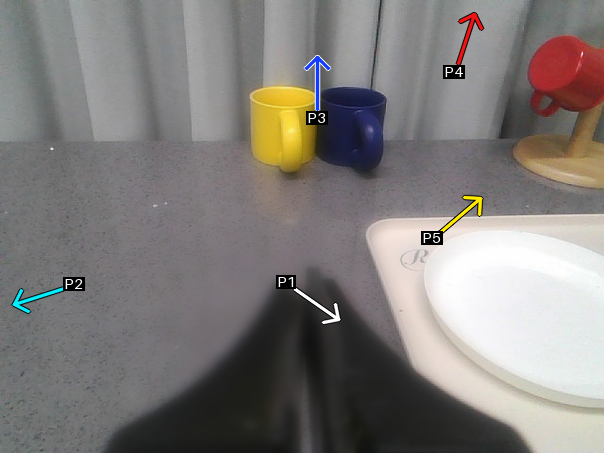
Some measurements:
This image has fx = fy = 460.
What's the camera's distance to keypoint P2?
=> Around 370 mm.
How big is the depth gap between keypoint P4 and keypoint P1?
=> by 515 mm
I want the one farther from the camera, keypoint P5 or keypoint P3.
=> I think keypoint P3.
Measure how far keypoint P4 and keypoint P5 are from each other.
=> 253 mm
